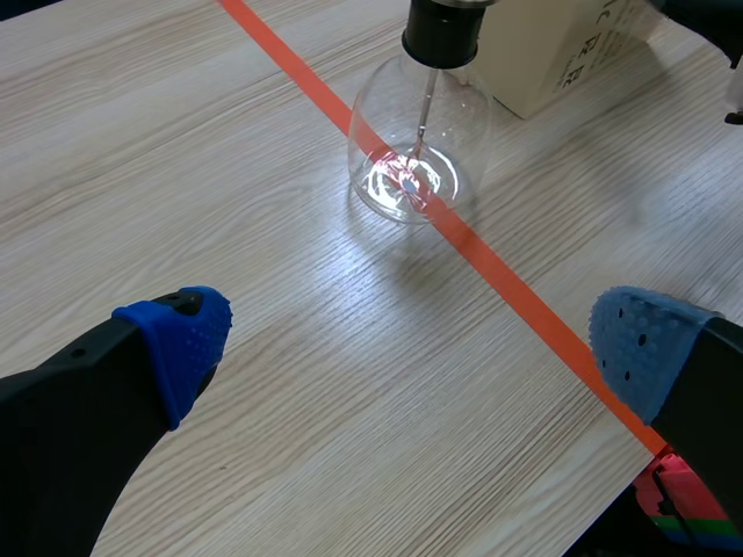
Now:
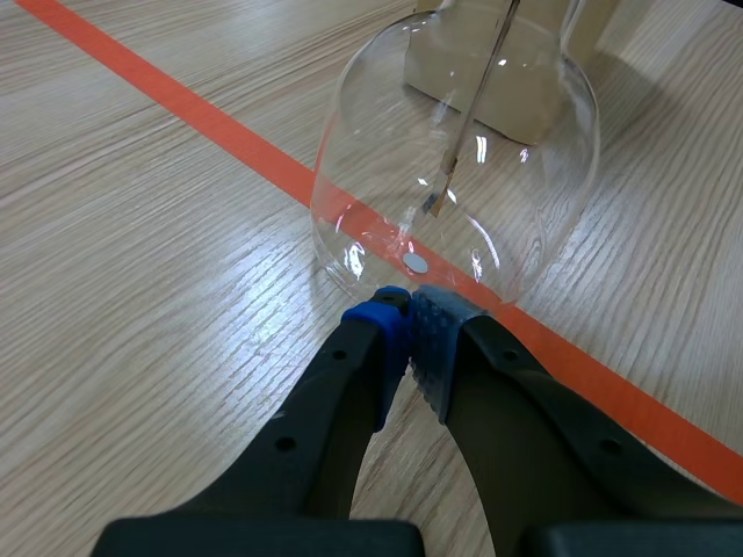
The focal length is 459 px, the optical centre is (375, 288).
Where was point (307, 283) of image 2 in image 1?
[345, 189]
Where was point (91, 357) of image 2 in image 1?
[236, 209]
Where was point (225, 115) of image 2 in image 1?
[321, 81]
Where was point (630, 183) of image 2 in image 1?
[590, 152]
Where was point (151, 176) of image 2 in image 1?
[274, 118]
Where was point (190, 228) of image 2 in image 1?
[290, 150]
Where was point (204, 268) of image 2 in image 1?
[294, 173]
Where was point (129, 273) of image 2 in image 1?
[257, 171]
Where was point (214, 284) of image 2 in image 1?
[297, 183]
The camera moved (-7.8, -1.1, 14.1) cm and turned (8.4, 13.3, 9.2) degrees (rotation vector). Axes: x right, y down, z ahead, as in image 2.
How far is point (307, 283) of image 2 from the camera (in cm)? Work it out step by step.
Match in image 1: (345, 189)
Lens distortion: small
Without the rotation = (345, 189) rotated by (-8.4, -13.3, -9.2) degrees = (226, 270)
Parallax in x = 226 − 307 = -81 px
Pixels from centre = 226 − 375 = -149 px
Depth = (focal length × move right − pixels from centre × move ahead) ÷ parallax = (459 × (-7.8) − (-149) × 14.1) ÷ (-81) = (-3580.2 − (-2100.9)) ÷ (-81) = -1479.3 ÷ (-81) = 18.3 cm
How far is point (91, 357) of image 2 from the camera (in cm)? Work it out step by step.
Match in image 1: (236, 209)
Lens distortion: small
Without the rotation = (236, 209) rotated by (-8.4, -13.3, -9.2) degrees = (104, 307)
Parallax in y = 307 − 357 = -50 px
Pixels from centre = 307 − 288 = 19 px
Depth = (focal length × move down − pixels from centre × move ahead) ÷ parallax = (459 × (-1.1) − 19 × 14.1) ÷ (-50) = (-504.9 − 267.9) ÷ (-50) = -772.8 ÷ (-50) = 15.5 cm
